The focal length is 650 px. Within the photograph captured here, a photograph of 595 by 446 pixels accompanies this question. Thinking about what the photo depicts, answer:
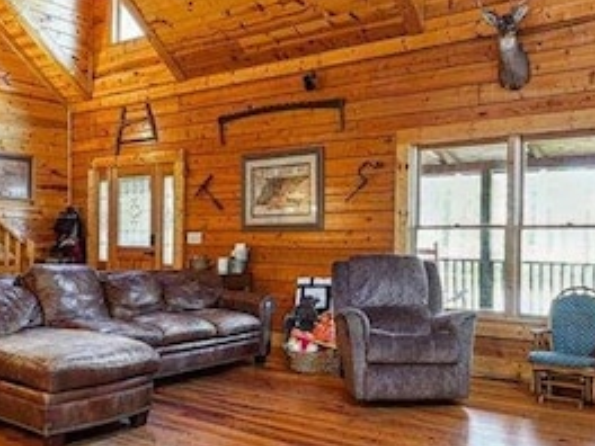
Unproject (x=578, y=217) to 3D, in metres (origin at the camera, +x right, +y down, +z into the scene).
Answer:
(2.14, -0.03, 4.95)

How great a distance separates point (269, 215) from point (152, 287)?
1.46 metres

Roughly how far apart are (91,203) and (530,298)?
18.2 ft

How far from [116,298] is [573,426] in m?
3.60

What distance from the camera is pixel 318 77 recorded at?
634cm

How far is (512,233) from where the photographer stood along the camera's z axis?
5.18 m

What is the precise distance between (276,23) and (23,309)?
137 inches

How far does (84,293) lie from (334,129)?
271 centimetres

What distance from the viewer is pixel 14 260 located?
7027 mm

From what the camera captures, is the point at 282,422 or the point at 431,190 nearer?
the point at 282,422

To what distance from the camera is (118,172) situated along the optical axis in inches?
316

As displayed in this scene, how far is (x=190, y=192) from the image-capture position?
23.8 ft

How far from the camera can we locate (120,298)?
5.42 meters

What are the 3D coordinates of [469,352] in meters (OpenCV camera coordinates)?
(1.18, 0.89, 4.37)

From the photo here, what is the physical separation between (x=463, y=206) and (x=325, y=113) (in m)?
1.64

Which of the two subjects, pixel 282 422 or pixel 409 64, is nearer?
pixel 282 422

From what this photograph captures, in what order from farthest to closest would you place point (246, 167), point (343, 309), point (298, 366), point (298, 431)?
point (246, 167)
point (298, 366)
point (343, 309)
point (298, 431)

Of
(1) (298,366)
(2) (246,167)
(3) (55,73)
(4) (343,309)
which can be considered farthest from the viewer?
(3) (55,73)

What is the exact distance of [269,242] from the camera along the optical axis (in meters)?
6.61

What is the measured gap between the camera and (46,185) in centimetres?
835

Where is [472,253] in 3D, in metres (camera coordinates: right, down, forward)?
(1.47, 0.27, 5.45)

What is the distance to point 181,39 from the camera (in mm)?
6963

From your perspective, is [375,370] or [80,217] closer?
[375,370]
